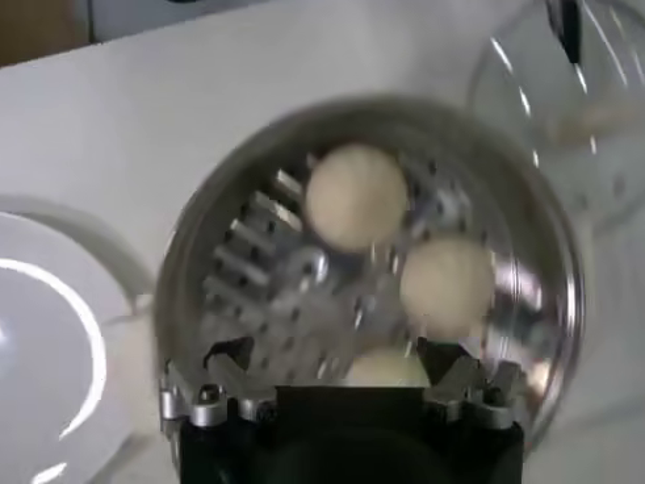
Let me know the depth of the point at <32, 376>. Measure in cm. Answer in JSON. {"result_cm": 44.3}
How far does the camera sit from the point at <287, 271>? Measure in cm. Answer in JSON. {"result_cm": 33.7}
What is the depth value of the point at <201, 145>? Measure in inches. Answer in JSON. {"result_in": 18.0}
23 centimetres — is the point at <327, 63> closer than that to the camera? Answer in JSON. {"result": false}
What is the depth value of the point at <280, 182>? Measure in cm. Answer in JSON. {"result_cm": 32.9}
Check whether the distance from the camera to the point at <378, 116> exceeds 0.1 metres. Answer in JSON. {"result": true}
